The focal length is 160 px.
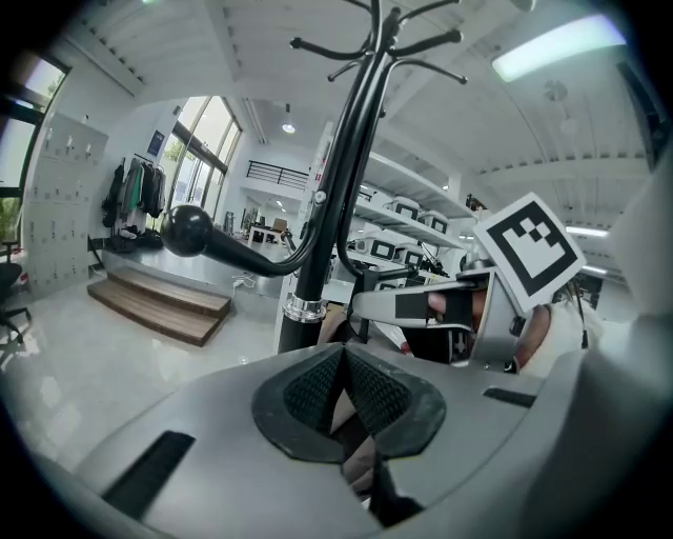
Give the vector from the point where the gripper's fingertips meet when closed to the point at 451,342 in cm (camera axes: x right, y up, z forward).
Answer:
(9.3, -1.4, 0.8)

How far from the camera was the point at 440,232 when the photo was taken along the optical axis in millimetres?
1517

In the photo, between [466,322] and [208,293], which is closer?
[466,322]

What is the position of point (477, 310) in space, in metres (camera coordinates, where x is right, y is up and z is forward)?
(0.110, -0.033, 0.100)

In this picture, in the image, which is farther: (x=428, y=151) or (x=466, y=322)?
(x=428, y=151)

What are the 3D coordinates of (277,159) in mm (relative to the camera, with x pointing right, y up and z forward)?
(-2524, 4419, 5484)

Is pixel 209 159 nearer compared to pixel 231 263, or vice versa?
pixel 231 263

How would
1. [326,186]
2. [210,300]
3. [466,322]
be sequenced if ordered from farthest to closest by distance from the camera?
[210,300] → [326,186] → [466,322]

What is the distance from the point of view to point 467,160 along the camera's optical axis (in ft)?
5.917

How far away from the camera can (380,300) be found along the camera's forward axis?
14.3cm

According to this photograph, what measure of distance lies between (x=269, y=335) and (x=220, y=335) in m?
0.474

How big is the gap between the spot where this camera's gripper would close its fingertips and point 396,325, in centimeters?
4.7

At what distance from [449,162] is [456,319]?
2.799m

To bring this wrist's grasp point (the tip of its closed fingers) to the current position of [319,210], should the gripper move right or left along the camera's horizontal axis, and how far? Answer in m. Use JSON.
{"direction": "left", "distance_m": 0.027}

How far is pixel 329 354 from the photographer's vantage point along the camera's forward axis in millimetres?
92

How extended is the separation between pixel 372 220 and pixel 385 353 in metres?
1.773

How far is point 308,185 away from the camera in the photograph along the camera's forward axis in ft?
3.461

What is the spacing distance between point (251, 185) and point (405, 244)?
21.832 feet

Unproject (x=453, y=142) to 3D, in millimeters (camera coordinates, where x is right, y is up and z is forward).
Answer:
(1609, 1762, 1586)

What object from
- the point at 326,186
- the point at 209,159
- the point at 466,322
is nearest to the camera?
the point at 466,322

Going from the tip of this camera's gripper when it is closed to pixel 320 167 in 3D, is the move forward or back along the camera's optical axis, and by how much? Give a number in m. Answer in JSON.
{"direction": "forward", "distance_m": 0.934}

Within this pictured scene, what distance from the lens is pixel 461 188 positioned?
6.332 ft

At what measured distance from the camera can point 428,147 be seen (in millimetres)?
1694

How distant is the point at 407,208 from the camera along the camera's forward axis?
4.663 feet

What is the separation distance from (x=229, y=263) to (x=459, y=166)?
305.3 cm

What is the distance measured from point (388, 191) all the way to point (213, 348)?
238.0 centimetres

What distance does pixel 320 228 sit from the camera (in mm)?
155
